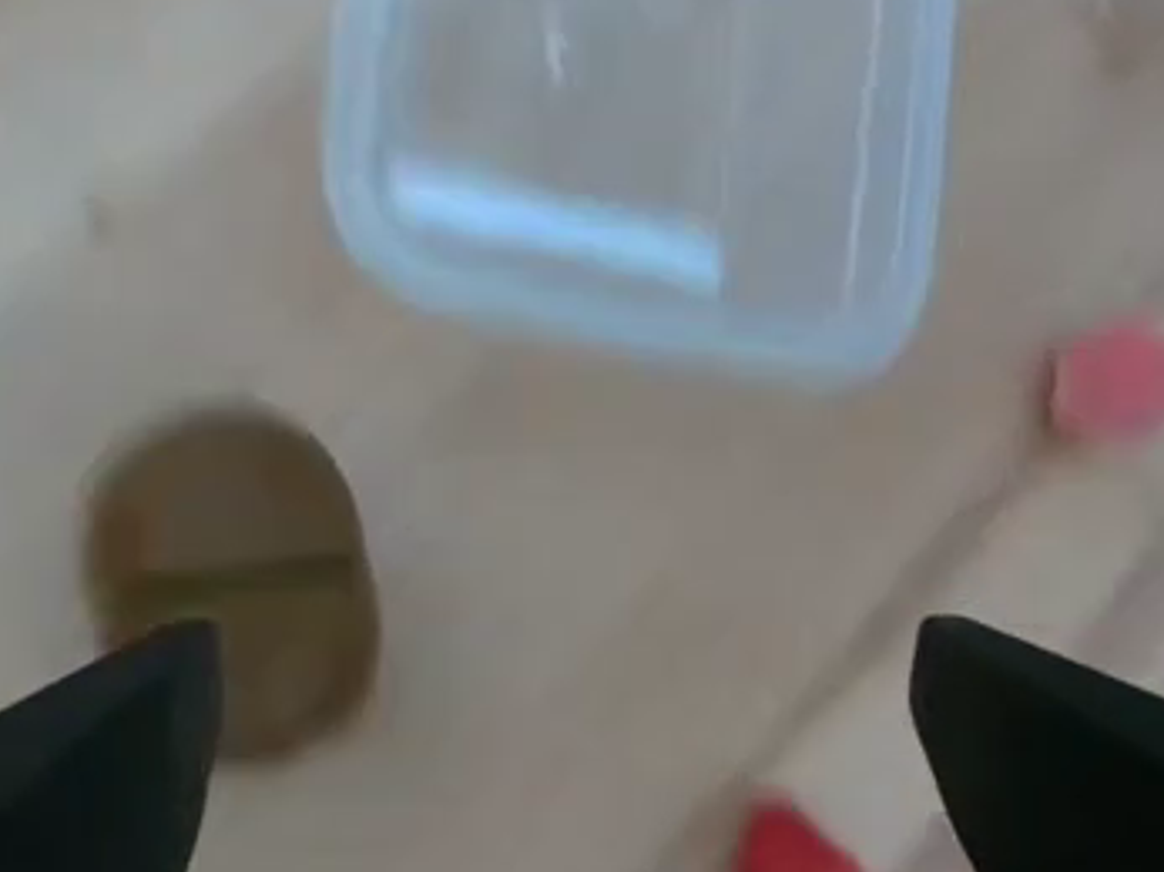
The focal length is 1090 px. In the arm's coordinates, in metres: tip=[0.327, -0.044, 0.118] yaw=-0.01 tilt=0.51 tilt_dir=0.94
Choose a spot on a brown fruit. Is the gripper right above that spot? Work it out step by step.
Brown fruit: at (229, 575)
Spot straight below the gripper: (380, 620)
Error right in the image ≈ -0.027 m
Error up in the image ≈ 0.009 m
Image right, in the arm's axes = (cos(yaw), sin(yaw)) = (cos(-0.01), sin(-0.01)) = (1.000, -0.010)
Image up, in the arm's axes = (-sin(yaw), cos(yaw)) = (0.010, 1.000)
Move = error right · image right + error up · image up = -0.027 · (1.000, -0.010) + 0.009 · (0.010, 1.000) = (-0.027, 0.009) m
Goal = tip + move = (0.327, -0.044) + (-0.027, 0.009) = (0.300, -0.035) m
Distance to move = √((-0.027)² + 0.009²) = 0.028 m
Lined up (within 0.02 m)? 0.028 ≥ 0.02, so no
